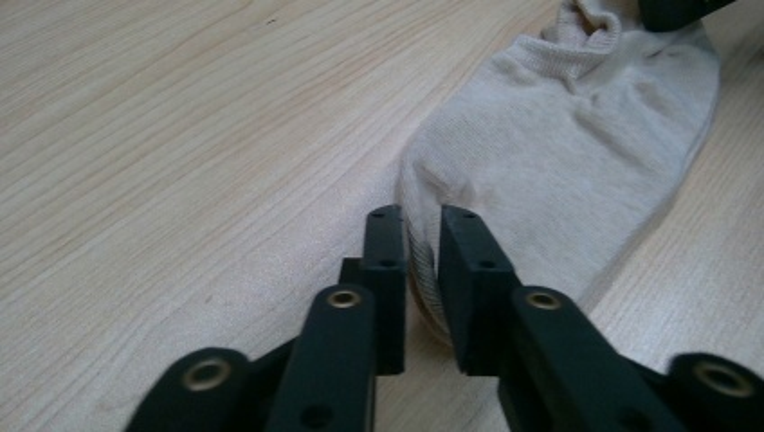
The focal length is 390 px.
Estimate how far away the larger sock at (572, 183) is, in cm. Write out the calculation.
True span ≈ 9.6 cm
Endpoints: (472, 79), (632, 244)
Apparent span = √((632 - 472)² + (244 - 79)²) = 230 px
Distance = focal length · true span / apparent span = 390 · 9.6 / 230 = 16.3 cm
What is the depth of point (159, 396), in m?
0.054
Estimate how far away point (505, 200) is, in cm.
14.2
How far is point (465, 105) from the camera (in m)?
0.167
